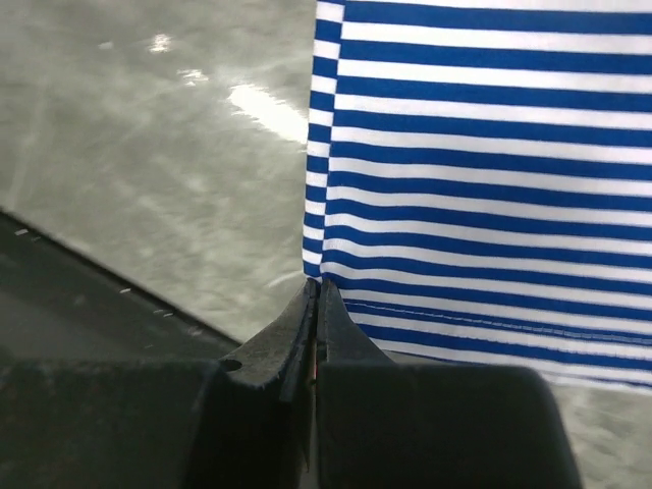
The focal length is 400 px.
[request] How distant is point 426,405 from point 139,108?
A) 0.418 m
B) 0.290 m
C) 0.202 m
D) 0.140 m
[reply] D
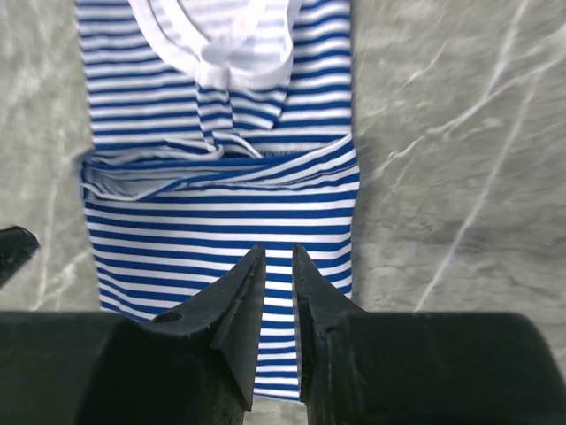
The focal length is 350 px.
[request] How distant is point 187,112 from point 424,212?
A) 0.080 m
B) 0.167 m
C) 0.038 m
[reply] B
